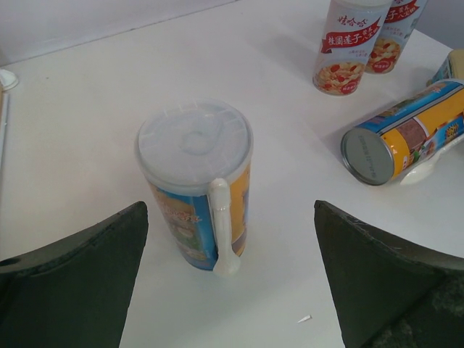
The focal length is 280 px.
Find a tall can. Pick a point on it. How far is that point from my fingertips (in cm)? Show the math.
Where the fingertips would meet: pixel (229, 209), depth: about 14.9 cm
Tall can: pixel (355, 21), depth: about 30.7 cm
Ahead = object depth - fingertip depth = 30.7 - 14.9 = 15.8 cm
Right of the fingertips: about 13.6 cm
Down from the fingertips: about -18.7 cm
Distance = sqrt(ahead^2 + right^2 + down^2) = sqrt(15.8^2 + 13.6^2 + (-18.7)^2) = 28.0 cm
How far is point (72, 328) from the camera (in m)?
0.08
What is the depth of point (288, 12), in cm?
52.8
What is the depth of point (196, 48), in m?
0.46
